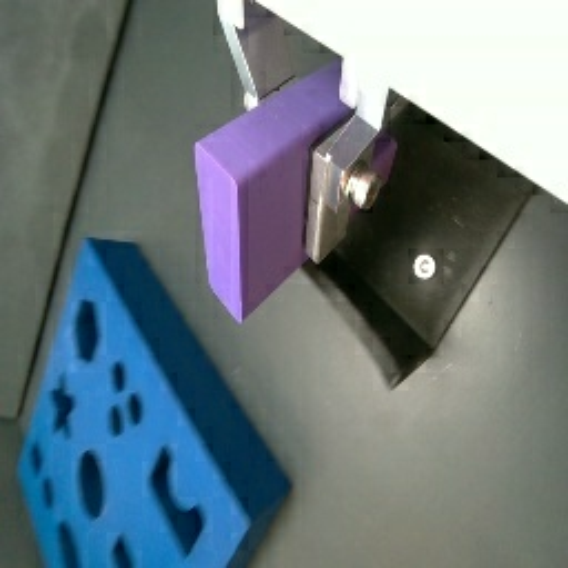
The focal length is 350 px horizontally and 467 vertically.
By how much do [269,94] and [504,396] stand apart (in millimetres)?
157

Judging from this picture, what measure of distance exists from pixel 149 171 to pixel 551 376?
1.061ft

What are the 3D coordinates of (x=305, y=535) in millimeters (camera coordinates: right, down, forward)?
(19, 127, 234)

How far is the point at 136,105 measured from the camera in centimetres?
34.4

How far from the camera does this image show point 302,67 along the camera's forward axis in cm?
23.9

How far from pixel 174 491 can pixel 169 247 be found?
0.511 feet

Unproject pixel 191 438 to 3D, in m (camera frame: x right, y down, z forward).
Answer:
(-0.055, 0.074, 0.224)

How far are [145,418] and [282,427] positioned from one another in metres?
0.10

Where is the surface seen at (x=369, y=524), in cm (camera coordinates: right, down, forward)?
(5.6, 10.9, 21.0)

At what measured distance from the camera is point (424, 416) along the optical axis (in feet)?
0.64

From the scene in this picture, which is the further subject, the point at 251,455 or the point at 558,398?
the point at 251,455

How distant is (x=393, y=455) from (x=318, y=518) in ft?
0.21

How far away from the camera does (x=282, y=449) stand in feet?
0.80

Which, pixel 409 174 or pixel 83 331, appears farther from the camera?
pixel 83 331

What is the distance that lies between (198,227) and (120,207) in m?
0.12

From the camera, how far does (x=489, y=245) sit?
0.561 feet

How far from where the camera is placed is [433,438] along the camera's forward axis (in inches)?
7.50

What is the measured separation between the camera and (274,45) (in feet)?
0.43

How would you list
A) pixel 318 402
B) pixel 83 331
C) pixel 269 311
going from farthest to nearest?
pixel 83 331 → pixel 269 311 → pixel 318 402

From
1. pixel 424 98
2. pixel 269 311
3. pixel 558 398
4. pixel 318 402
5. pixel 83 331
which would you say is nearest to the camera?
pixel 424 98

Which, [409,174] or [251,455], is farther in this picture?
[251,455]

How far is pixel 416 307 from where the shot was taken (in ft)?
0.62

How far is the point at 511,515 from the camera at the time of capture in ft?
0.56
